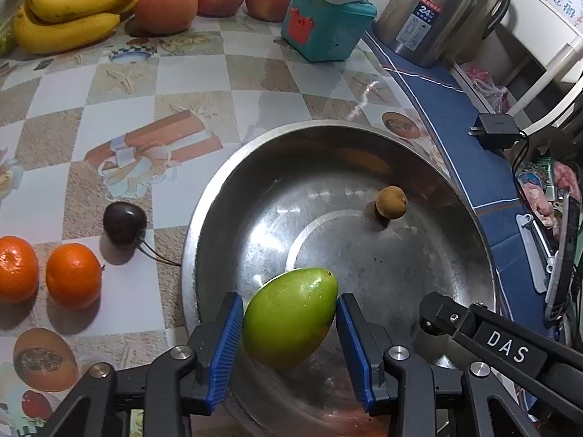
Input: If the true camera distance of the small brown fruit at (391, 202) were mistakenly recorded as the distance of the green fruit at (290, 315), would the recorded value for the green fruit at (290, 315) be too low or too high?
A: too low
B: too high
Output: B
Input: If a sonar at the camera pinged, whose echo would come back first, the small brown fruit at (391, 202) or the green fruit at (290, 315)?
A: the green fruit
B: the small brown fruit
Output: A
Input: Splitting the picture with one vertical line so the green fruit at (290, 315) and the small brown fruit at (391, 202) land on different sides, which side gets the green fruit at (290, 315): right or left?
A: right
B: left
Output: B
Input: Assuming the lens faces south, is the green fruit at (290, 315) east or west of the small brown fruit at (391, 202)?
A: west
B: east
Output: B
